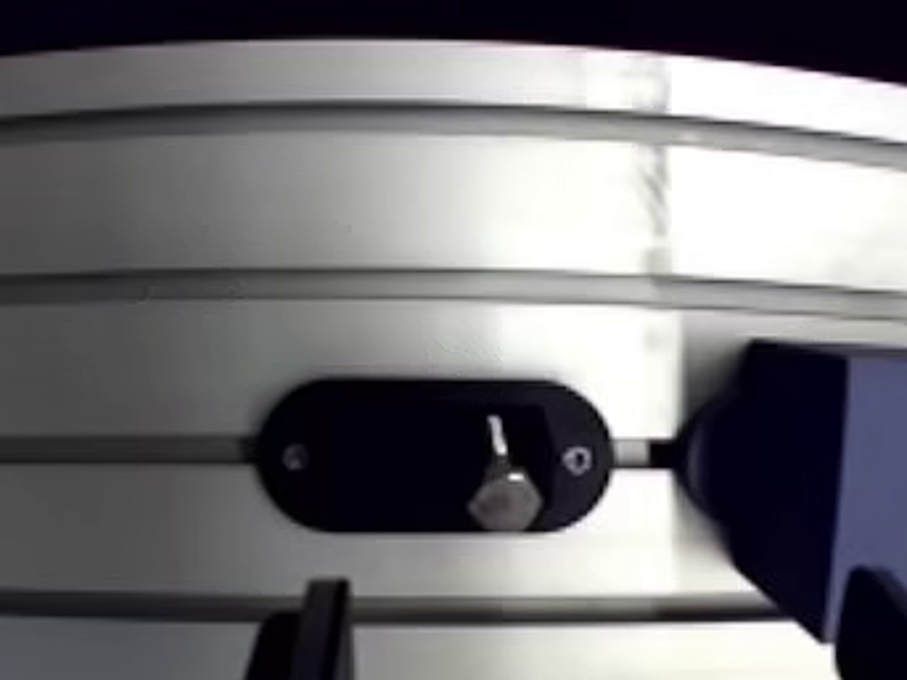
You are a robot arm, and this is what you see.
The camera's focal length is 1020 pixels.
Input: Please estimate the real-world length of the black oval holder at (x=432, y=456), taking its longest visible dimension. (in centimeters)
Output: 10.7cm
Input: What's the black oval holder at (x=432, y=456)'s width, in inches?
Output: 1.7in
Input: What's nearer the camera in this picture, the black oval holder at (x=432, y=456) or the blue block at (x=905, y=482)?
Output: The blue block
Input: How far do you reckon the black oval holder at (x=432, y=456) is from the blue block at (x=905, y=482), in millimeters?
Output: 131mm
